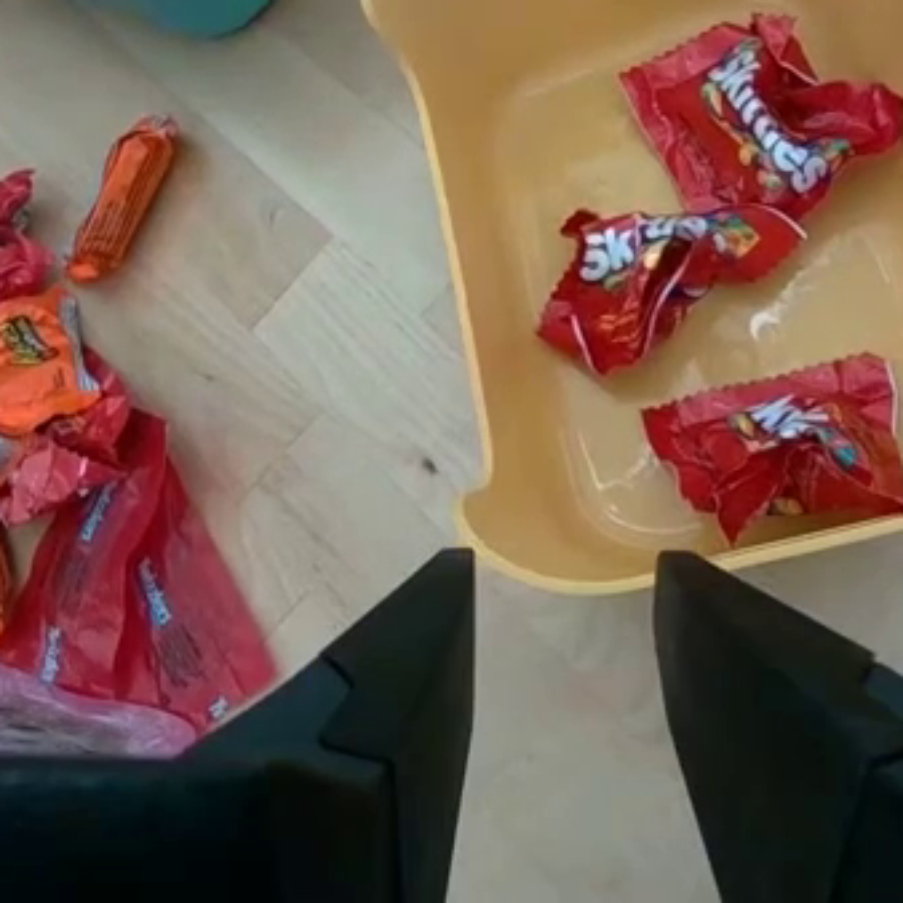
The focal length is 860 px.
In this photo, is the orange candy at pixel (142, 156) on the right or the left side of the gripper? Answer: left
Suppose the gripper extends 0.6 meters forward. Do the fingertips end up beyond the point level with the orange candy? (yes/no) Answer: Yes
